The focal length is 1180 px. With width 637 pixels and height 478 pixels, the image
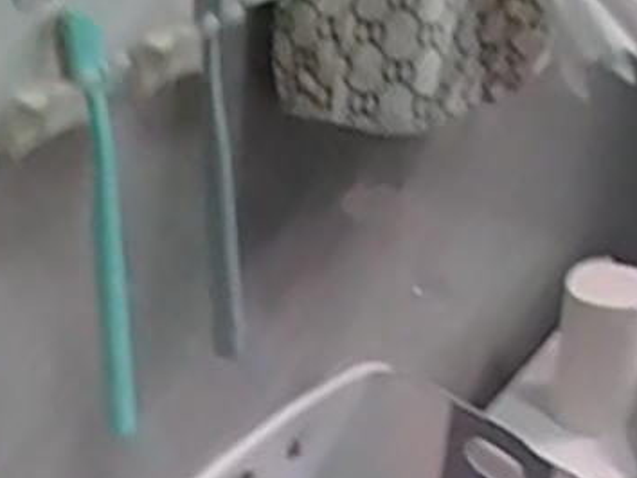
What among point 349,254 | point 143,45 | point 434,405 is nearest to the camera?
point 143,45

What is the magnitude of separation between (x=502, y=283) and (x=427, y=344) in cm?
11.0

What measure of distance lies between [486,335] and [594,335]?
0.149 metres

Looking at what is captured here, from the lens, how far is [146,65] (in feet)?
1.499

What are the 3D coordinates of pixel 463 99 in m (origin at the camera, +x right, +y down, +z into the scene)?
(0.079, -0.076, 0.644)

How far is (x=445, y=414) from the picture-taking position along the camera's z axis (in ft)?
2.627

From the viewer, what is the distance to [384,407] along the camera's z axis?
31.86 inches

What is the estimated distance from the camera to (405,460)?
832 mm

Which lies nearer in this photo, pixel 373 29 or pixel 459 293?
pixel 373 29

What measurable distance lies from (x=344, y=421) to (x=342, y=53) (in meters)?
0.303

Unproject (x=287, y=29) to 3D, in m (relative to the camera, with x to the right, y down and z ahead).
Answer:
(-0.016, -0.107, 0.609)

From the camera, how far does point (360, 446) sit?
0.819 m

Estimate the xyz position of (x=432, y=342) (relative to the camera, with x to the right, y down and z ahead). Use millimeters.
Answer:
(103, 93, 1061)

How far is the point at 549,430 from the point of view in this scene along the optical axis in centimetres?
95.8

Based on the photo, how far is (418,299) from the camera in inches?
42.75

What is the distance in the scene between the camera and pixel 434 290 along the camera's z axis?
3.551ft

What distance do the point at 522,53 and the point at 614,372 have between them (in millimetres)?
382

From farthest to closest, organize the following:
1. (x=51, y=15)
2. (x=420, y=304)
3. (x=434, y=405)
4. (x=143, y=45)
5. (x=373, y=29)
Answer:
(x=420, y=304) > (x=434, y=405) > (x=373, y=29) > (x=143, y=45) > (x=51, y=15)

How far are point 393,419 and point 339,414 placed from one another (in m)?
0.040

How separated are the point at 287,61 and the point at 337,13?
43 millimetres

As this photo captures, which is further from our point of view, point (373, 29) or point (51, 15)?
point (373, 29)

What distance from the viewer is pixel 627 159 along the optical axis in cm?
121.8

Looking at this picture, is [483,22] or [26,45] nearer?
[26,45]
